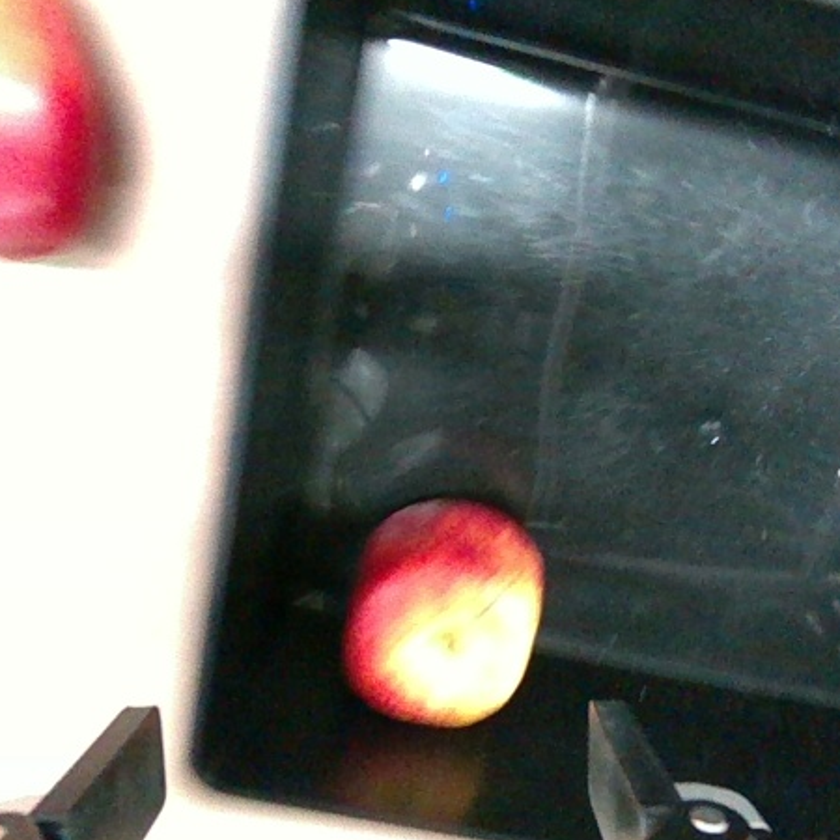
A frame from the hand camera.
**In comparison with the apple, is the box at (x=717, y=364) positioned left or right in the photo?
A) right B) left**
A

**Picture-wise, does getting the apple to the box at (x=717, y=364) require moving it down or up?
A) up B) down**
A

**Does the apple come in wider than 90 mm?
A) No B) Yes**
A

